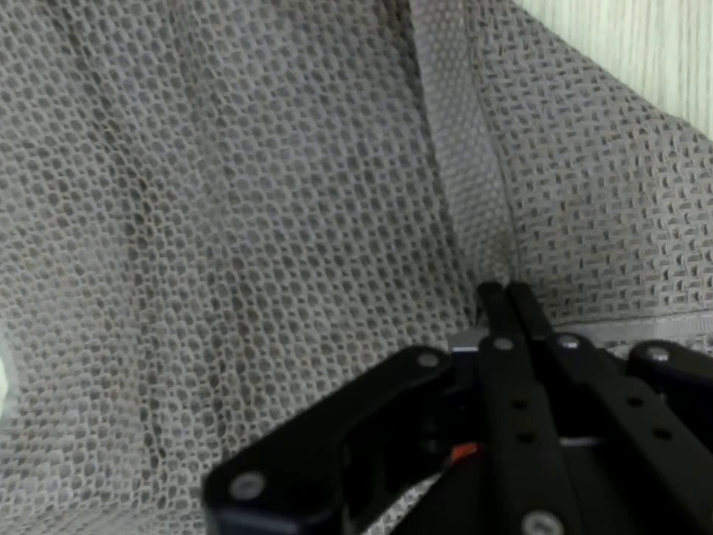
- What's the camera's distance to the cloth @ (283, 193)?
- approximately 17.8 centimeters
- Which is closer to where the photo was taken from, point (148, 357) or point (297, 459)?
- point (297, 459)
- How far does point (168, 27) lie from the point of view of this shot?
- approximately 18.2 centimeters
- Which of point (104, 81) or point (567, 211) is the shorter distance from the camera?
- point (567, 211)
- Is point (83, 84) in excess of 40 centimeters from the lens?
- no
